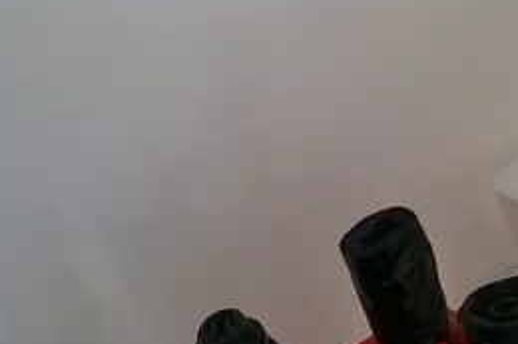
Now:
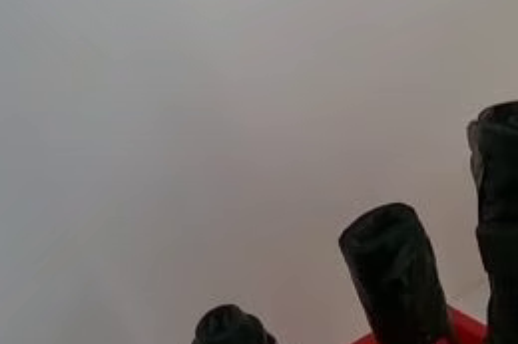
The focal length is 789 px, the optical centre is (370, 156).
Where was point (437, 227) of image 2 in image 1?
[437, 231]
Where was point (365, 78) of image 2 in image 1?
[366, 82]
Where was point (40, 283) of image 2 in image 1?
[42, 287]
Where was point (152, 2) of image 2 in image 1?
[153, 7]
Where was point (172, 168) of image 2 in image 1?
[173, 171]
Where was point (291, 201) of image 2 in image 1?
[293, 205]
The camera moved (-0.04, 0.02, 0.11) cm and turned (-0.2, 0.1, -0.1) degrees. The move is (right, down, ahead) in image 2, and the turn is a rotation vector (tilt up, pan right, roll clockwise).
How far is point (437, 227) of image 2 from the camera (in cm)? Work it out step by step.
Match in image 1: (437, 231)
Lens distortion: small
Without the rotation = (437, 231) rotated by (0.2, -0.1, 0.1) degrees = (435, 228)
Disparity in x = 435 - 437 = -2 px, too small to triangulate
Depth ≈ 61.5 cm
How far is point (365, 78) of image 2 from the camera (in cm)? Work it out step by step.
Match in image 1: (366, 82)
Lens distortion: small
Without the rotation = (366, 82) rotated by (0.2, -0.1, 0.1) degrees = (365, 79)
Disparity in y = 79 - 78 = 1 px, too small to triangulate
Depth ≈ 56.1 cm
